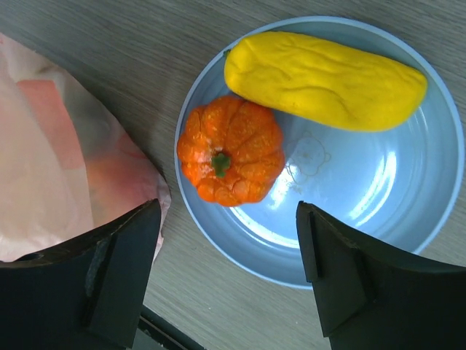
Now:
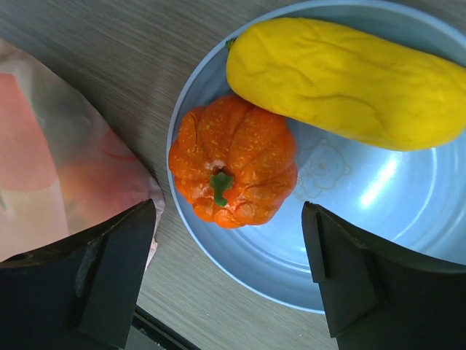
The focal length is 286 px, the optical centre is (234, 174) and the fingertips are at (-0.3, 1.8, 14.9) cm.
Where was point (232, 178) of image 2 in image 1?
[229, 158]
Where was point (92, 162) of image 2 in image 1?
[110, 157]
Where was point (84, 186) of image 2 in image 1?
[103, 176]
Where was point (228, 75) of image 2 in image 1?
[226, 76]
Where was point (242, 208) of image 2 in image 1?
[238, 185]
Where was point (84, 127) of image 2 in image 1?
[103, 130]
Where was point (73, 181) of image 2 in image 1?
[94, 172]
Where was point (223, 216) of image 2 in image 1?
[223, 194]
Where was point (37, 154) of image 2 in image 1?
[70, 141]
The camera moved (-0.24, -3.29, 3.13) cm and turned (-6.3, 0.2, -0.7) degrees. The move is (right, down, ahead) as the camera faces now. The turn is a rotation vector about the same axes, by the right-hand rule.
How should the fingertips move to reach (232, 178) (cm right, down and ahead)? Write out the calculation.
Same point in image 1: (229, 158)
Lens distortion: small
Without the rotation = (229, 158) rotated by (6.3, -0.2, 0.7) degrees = (228, 126)
Disparity in y = 126 − 178 = -52 px
Pixels from centre = 126 − 174 = -48 px
Depth = (focal length × move down − pixels from centre × move ahead) / disparity = (286 × (-3.29) − (-48) × 3.13) / (-52) = (-940.94 − (-150.24)) / (-52) = -790.7 / (-52) = 15.2 cm
Right of the camera = (x − centre x) × depth / focal length = (232 − 234) × 15.2 / 286 = -0.1 cm
Down from the camera = (y − centre y) × depth / focal length = (178 − 174) × 15.2 / 286 = 0.2 cm
From the fingertips = (right, down, depth) − fingertips = (-0.1, 0.2, 15.2) − (-0.3, 1.8, 14.9) = (0.2, -1.6, 0.3) cm
Between the fingers? maybe
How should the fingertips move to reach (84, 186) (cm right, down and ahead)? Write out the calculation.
Same point in image 1: (103, 176)
Lens distortion: small
Without the rotation = (103, 176) rotated by (6.3, -0.2, 0.7) degrees = (101, 143)
Disparity in y = 143 − 186 = -43 px
Pixels from centre = 143 − 174 = -31 px
Depth = (focal length × move down − pixels from centre × move ahead) / disparity = (286 × (-3.29) − (-31) × 3.13) / (-43) = (-940.94 − (-97.03)) / (-43) = -843.91 / (-43) = 19.6 cm
Right of the camera = (x − centre x) × depth / focal length = (84 − 234) × 19.6 / 286 = -10.3 cm
Down from the camera = (y − centre y) × depth / focal length = (186 − 174) × 19.6 / 286 = 0.8 cm
From the fingertips = (right, down, depth) − fingertips = (-10.3, 0.8, 19.6) − (-0.3, 1.8, 14.9) = (-10.0, -1.0, 4.7) cm
Between the fingers? no
